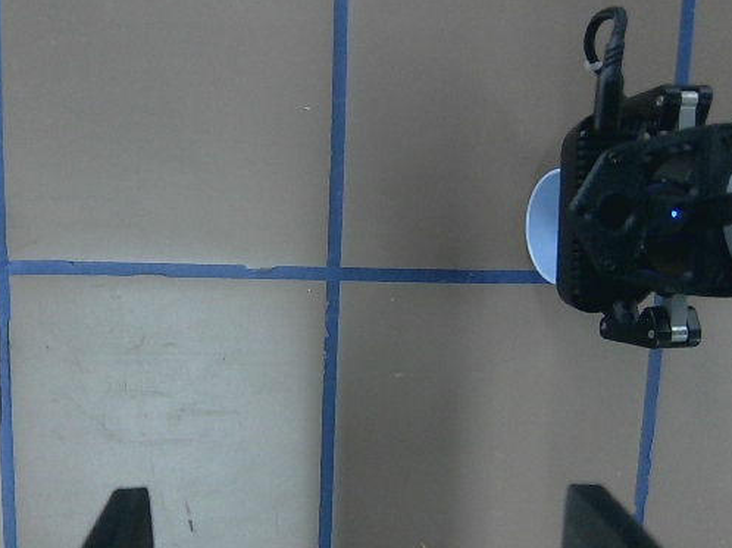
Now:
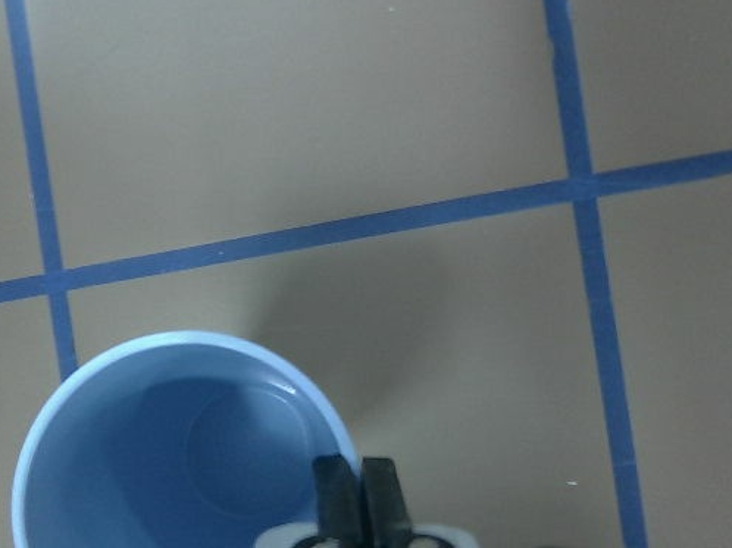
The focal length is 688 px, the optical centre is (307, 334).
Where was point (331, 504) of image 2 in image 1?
on the gripper
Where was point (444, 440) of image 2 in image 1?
[237, 66]
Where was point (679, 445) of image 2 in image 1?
[373, 91]
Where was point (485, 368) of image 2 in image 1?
[269, 24]
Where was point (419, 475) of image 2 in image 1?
[219, 87]
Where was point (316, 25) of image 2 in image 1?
out of view
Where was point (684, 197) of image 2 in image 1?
out of view
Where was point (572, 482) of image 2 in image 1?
[309, 105]
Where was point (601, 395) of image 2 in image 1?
[334, 53]
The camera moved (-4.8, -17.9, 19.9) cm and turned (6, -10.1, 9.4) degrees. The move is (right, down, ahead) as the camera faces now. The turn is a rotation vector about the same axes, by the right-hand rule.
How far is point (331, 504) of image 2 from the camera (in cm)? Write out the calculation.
Same point in image 1: it moves with the camera, so can't triangulate
Estimated depth ≈ 13.4 cm
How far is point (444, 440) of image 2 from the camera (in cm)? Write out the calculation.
Same point in image 1: (237, 66)
Lens distortion: small
Without the rotation = (237, 66) rotated by (-6, 10.1, -9.4) degrees = (323, 152)
Parallax in y = 152 − 440 = -288 px
Pixels from centre = 152 − 334 = -182 px
Depth = (focal length × move down − pixels from centre × move ahead) / parallax = (688 × (-17.9) − (-182) × 19.9) / (-288) = (-12315.2 − (-3621.8)) / (-288) = -8693.4 / (-288) = 30.2 cm
